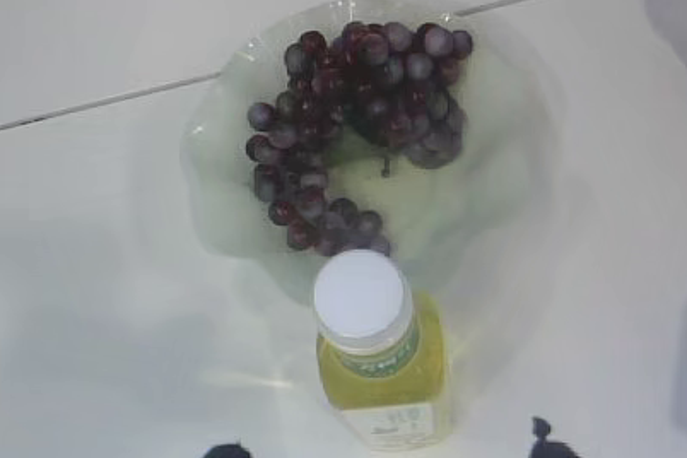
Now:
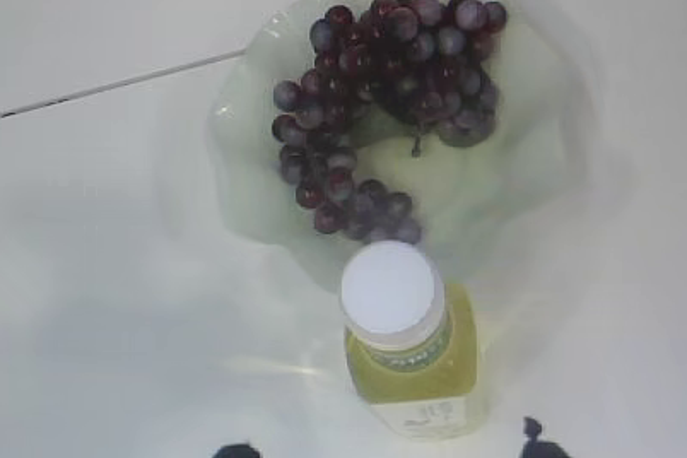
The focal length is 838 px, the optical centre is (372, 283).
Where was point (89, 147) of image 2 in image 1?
[65, 165]
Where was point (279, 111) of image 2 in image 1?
[253, 132]
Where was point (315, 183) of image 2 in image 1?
[288, 201]
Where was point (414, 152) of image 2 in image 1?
[384, 173]
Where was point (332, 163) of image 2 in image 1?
[304, 181]
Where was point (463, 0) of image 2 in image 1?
[431, 28]
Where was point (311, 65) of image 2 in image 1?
[285, 88]
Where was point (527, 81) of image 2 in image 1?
[492, 105]
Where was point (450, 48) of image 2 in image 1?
[419, 73]
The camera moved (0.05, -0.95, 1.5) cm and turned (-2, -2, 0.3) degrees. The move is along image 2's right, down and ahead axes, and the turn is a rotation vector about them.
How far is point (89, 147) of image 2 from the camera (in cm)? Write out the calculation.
In image 1: (65, 165)
Lens distortion: small
Without the rotation = (65, 165) rotated by (2, 2, -0.3) degrees = (96, 138)
Shift in y = 138 - 147 = -9 px, too small to triangulate
Depth by eye: about 61.1 cm
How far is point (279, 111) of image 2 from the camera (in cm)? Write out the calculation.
In image 1: (253, 132)
Lens distortion: small
Without the rotation = (253, 132) rotated by (2, 2, -0.3) degrees = (281, 103)
Shift in y = 103 - 111 = -8 px, too small to triangulate
Depth by eye: about 55.3 cm
